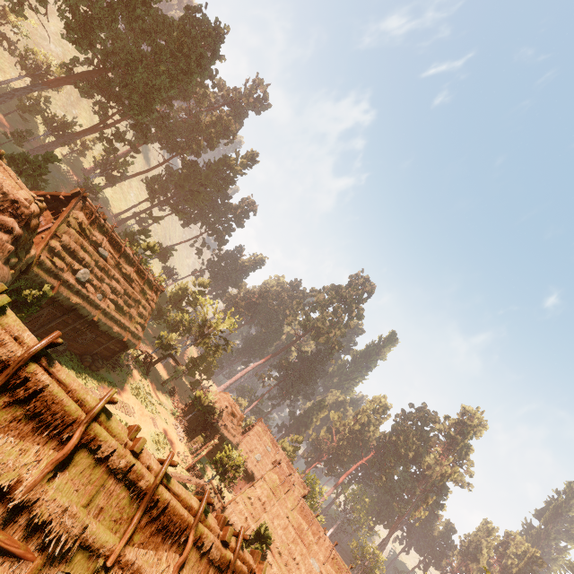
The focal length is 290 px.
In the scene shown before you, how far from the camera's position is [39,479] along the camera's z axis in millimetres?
5039

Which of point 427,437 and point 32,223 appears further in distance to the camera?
point 427,437

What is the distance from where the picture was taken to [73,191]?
18734 millimetres

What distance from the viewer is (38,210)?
1344 cm

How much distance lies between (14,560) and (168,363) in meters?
49.5

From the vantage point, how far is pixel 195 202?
2441 inches

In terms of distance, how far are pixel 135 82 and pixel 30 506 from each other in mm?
42657

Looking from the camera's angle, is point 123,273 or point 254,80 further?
point 254,80

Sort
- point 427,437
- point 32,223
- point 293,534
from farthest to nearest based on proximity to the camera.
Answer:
point 427,437, point 293,534, point 32,223

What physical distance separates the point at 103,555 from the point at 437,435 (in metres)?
93.2

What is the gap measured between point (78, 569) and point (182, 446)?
30267 millimetres

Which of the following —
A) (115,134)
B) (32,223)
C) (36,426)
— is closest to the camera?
(36,426)

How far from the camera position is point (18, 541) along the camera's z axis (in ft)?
15.6

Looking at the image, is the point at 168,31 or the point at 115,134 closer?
the point at 168,31

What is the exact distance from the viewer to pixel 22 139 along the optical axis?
33219 millimetres

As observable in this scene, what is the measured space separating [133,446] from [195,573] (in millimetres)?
3852

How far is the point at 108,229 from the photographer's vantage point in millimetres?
21484

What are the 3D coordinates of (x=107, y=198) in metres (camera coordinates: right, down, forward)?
(-37.42, -18.38, 59.72)

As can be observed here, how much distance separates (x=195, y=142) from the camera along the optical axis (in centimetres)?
5666

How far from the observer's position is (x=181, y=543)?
7.02 metres

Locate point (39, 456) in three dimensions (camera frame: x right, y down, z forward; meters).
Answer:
(-4.51, 3.07, 5.21)

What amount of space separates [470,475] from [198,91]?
109587mm

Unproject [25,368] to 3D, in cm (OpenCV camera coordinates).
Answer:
(-480, 149, 527)
